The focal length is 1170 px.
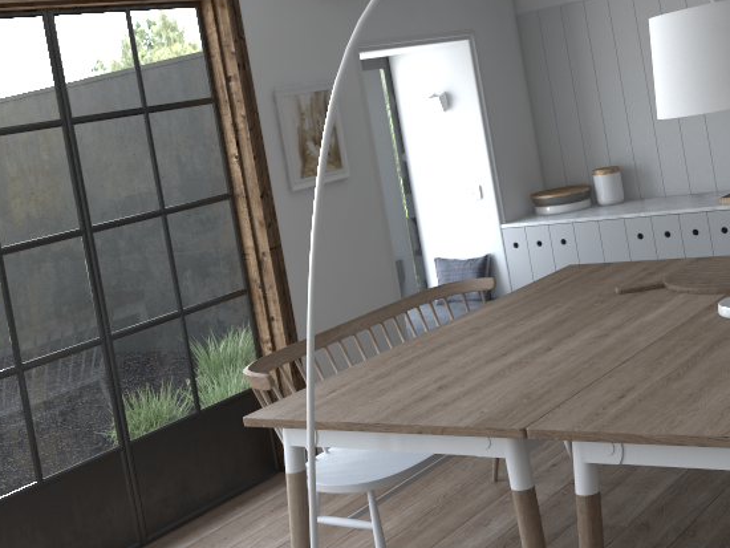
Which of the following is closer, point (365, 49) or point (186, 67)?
point (186, 67)

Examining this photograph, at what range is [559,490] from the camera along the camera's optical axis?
4584mm

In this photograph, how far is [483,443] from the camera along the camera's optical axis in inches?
119

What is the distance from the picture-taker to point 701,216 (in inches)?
236

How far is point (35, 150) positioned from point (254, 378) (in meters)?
1.41

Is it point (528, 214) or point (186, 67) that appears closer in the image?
point (186, 67)

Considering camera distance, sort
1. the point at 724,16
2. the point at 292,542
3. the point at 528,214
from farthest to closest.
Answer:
the point at 528,214
the point at 292,542
the point at 724,16

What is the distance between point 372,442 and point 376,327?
2.54 metres

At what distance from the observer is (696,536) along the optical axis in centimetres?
395

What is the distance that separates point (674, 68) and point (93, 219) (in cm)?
243

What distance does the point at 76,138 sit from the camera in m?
4.57

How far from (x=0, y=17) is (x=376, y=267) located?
7.42 feet

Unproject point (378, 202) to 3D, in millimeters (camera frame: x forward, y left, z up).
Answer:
(5848, -70, 358)

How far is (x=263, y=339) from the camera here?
532 cm

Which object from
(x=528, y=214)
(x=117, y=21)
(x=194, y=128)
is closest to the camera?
(x=117, y=21)

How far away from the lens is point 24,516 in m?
4.35

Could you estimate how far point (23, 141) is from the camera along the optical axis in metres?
4.38

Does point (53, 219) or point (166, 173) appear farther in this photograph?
point (166, 173)

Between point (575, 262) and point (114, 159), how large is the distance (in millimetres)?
2834

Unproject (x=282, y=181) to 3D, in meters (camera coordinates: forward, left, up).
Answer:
(5.29, 0.38, 0.42)

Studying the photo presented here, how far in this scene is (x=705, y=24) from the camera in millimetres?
3106

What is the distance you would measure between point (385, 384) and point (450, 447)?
18.7 inches

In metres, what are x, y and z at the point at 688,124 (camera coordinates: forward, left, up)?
(6.51, -1.81, 0.84)
